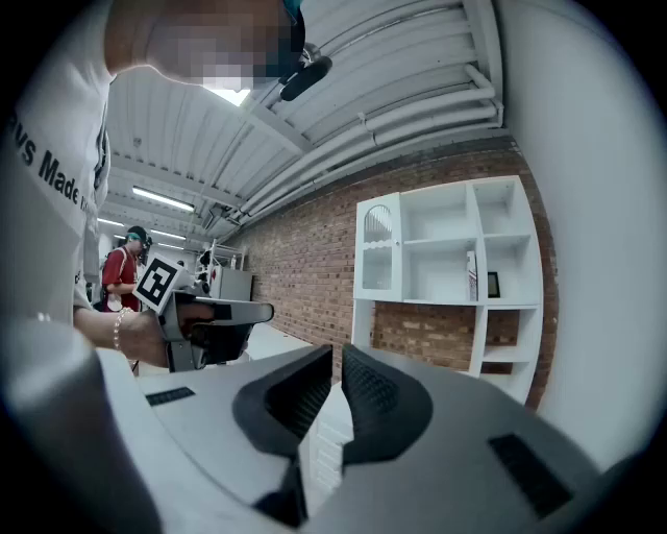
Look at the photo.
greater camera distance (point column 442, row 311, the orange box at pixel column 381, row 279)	Not in view.
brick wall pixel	column 303, row 251
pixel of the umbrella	Not in this picture.
